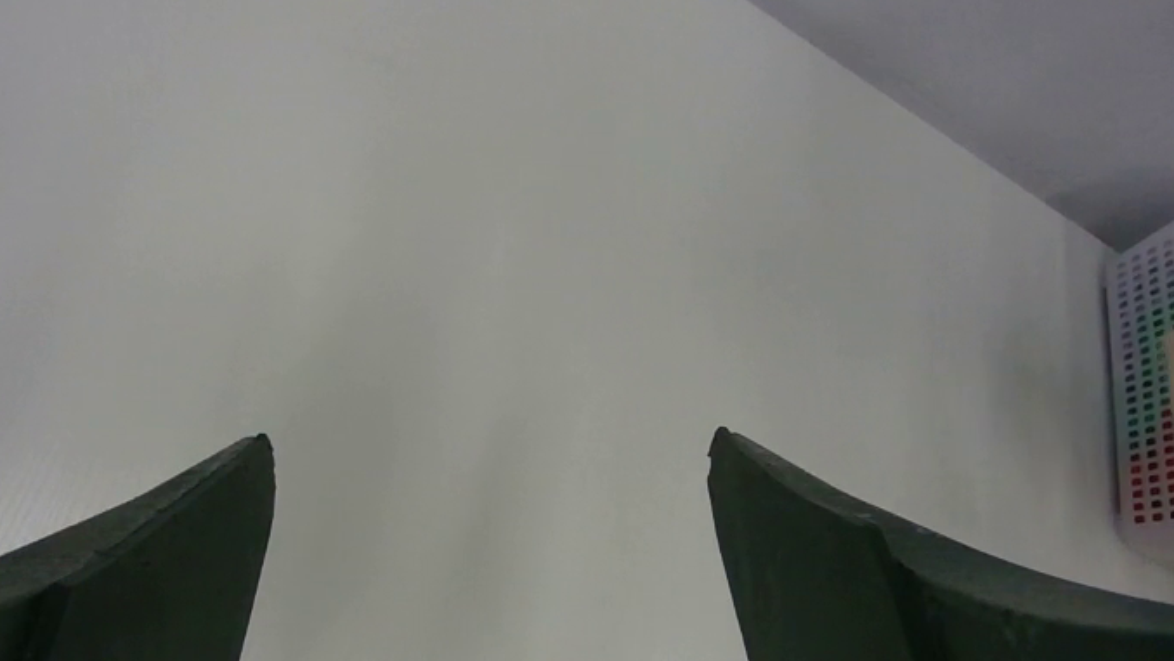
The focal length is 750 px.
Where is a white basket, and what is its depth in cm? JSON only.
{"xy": [1162, 280], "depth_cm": 64.1}
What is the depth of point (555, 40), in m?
0.482
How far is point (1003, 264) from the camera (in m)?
0.636
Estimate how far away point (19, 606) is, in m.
0.071
